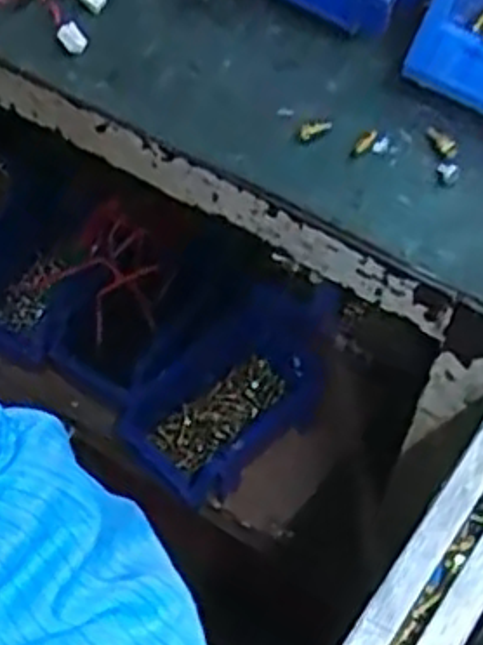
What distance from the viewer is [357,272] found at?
49.5 centimetres

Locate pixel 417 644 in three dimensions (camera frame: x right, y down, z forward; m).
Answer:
(0.073, 0.133, 0.400)

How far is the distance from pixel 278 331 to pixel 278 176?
1.247 ft

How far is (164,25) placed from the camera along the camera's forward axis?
566 millimetres

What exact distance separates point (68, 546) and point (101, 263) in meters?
0.640

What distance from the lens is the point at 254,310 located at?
0.887 metres

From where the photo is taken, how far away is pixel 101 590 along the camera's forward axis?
0.287 m

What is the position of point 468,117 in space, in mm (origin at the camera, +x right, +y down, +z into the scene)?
(114, -102, 521)

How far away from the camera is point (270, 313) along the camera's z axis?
886 mm

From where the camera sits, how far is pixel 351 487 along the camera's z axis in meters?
0.850

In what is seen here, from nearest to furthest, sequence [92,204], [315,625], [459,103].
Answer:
[459,103] < [315,625] < [92,204]

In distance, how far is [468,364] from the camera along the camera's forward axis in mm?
489

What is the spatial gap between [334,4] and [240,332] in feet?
1.288

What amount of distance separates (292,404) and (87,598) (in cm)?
60.6

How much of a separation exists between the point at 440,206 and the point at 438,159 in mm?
25

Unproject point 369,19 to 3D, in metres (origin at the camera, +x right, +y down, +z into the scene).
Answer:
(0.066, -0.156, 0.541)

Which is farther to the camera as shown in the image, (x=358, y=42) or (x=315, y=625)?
(x=315, y=625)

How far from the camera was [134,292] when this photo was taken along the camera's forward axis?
2.965 feet

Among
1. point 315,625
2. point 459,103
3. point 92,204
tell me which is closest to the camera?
point 459,103

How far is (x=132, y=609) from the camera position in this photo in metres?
0.290

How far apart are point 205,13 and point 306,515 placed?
0.446 meters

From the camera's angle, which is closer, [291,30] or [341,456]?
[291,30]

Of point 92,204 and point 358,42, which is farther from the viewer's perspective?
point 92,204
